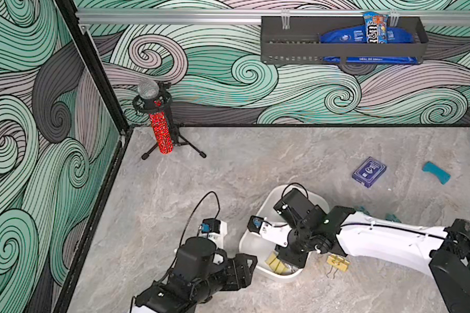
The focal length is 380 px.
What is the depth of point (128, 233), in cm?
99.1
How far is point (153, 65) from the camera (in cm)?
111.1
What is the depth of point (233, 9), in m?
0.97
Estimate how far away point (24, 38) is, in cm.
81.9
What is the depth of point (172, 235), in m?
0.99
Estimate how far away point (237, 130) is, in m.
1.24
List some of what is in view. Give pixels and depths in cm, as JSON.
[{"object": "red glitter microphone", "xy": [163, 137], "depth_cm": 104.7}, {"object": "blue package in basket", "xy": [376, 29], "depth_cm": 91.8}, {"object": "blue playing card box", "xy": [367, 173], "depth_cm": 109.0}, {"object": "black microphone tripod stand", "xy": [161, 104], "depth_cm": 95.5}]
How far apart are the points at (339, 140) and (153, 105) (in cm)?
56.6
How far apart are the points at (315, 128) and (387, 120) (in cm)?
24.6
